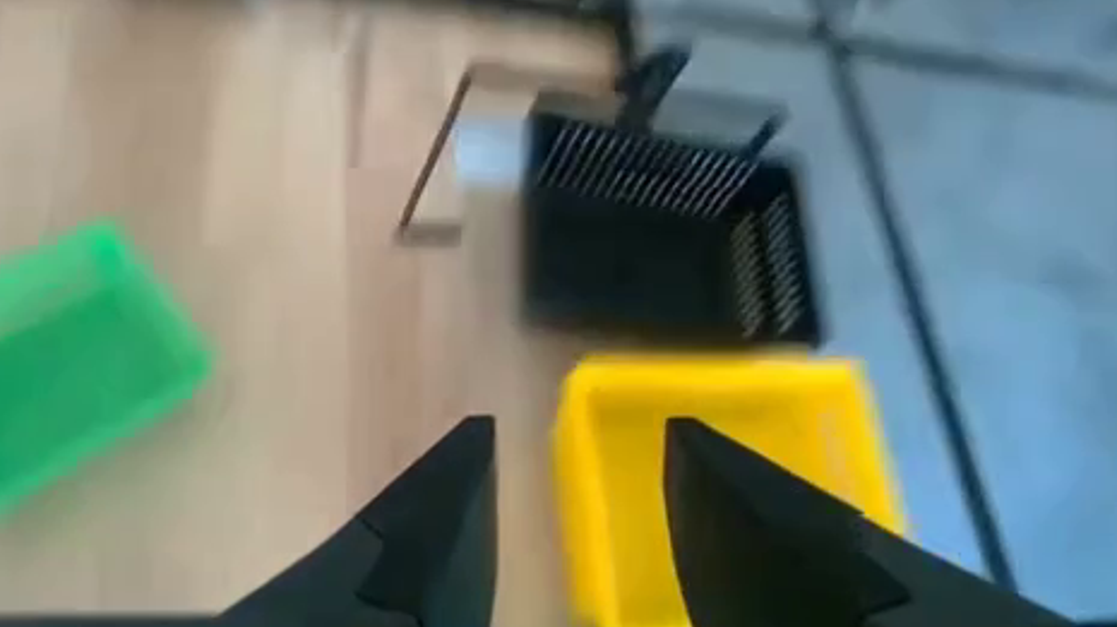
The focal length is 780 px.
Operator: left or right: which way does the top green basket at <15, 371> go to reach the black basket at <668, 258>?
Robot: right
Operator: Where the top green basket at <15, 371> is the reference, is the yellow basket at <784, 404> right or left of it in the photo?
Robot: right
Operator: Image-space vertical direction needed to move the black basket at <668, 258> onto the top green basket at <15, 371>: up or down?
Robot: down
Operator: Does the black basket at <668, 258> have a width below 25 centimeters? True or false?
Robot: true
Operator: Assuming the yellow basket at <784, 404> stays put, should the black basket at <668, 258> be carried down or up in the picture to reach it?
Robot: down
